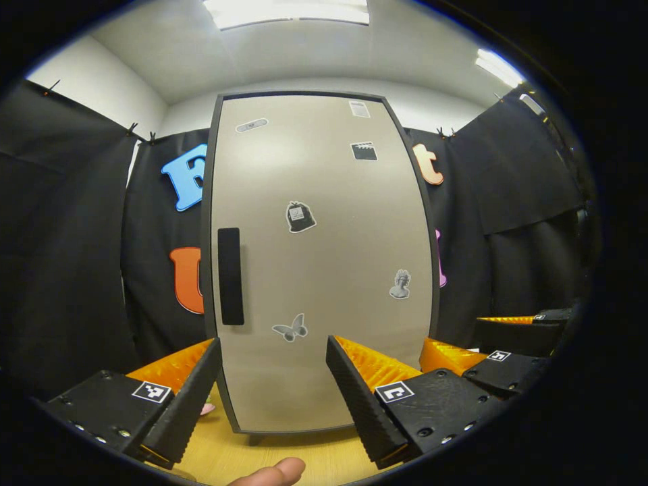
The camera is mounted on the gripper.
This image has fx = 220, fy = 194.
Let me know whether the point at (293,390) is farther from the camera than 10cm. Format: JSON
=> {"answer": true}
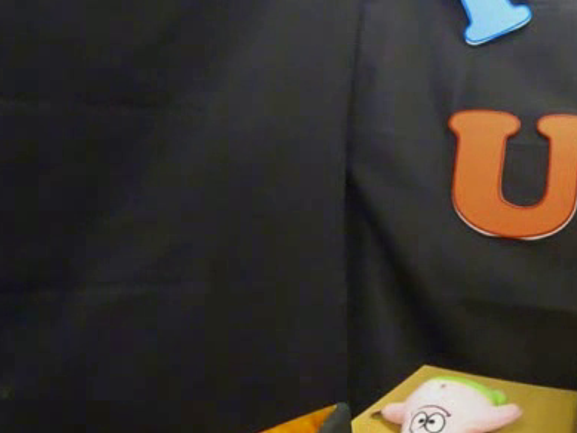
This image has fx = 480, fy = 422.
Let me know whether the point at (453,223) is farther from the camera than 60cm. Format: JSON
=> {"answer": true}
